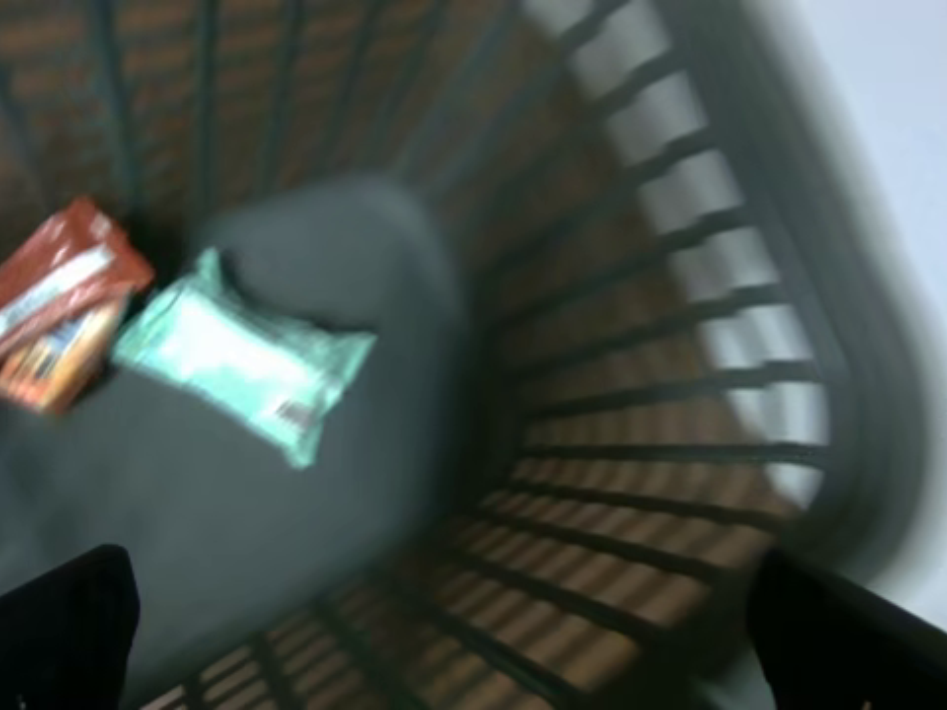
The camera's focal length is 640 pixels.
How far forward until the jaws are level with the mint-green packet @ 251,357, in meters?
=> 0.248 m.
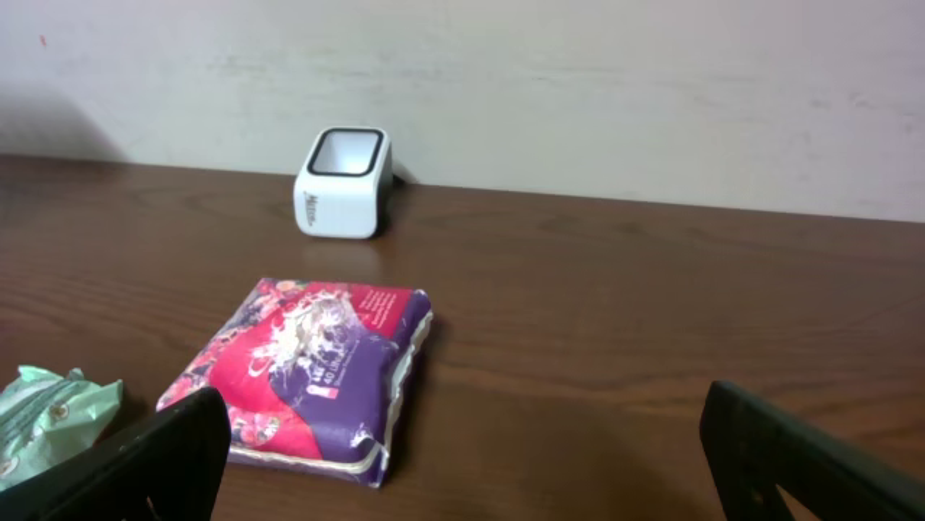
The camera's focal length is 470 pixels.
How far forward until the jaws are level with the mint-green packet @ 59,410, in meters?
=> 0.126 m.
